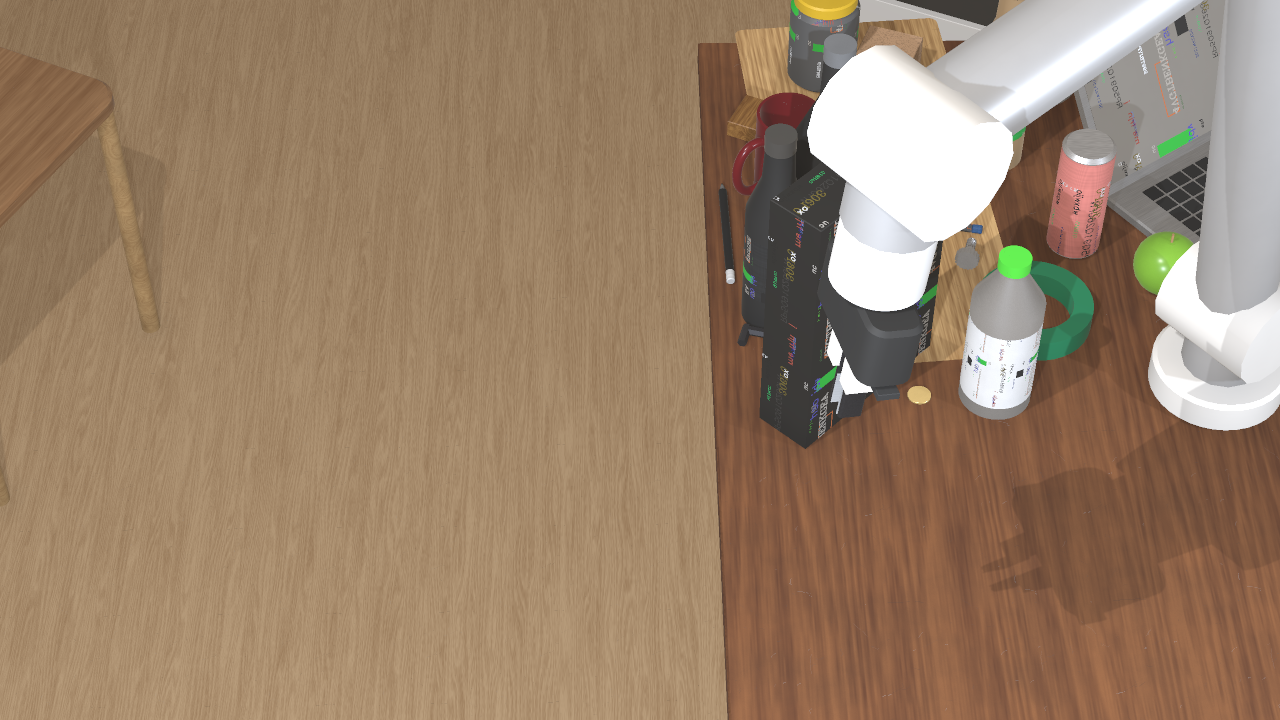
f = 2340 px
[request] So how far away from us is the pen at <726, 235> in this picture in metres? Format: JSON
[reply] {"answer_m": 2.38}
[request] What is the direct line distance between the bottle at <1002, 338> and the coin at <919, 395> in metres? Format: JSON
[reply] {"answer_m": 0.13}
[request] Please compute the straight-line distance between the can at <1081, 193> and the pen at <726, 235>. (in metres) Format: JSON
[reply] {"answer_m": 0.36}
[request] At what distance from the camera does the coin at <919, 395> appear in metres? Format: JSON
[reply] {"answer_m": 2.23}
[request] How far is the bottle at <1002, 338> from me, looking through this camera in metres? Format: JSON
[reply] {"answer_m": 2.13}
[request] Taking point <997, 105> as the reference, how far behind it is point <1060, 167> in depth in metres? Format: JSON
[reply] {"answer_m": 0.68}
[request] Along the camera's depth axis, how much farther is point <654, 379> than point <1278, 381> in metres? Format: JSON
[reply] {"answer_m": 1.29}
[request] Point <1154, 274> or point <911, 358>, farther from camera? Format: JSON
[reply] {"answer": "point <1154, 274>"}
